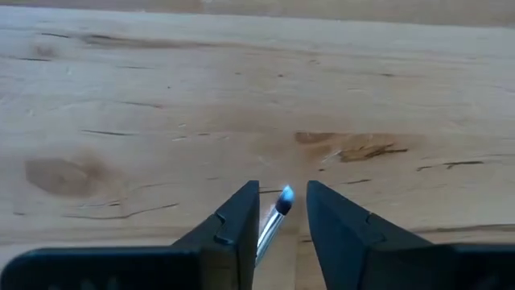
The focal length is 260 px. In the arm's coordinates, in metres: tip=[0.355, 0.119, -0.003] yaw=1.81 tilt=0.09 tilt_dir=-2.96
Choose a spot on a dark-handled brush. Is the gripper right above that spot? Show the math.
Dark-handled brush: pixel (273, 217)
Going straight down, the gripper lands at: (285, 187)
Gap right in the image ≈ -0.005 m
Gap up in the image ≈ -0.013 m
Image right, in the arm's axes = (cos(yaw), sin(yaw)) = (cos(1.81), sin(1.81)) = (-0.237, 0.972)
Image up, in the arm's axes = (-sin(yaw), cos(yaw)) = (-0.972, -0.237)
Move = gap right × image right + gap up × image up = -0.005 × (-0.237, 0.972) + (-0.013) × (-0.972, -0.237) = (0.014, -0.002) m
Goal = tip + move = (0.355, 0.119) + (0.014, -0.002) = (0.369, 0.117) m
Distance to move = √(0.014² + (-0.002)²) = 0.014 m
Lined up (within 0.02 m)? 0.014 < 0.02, so yes
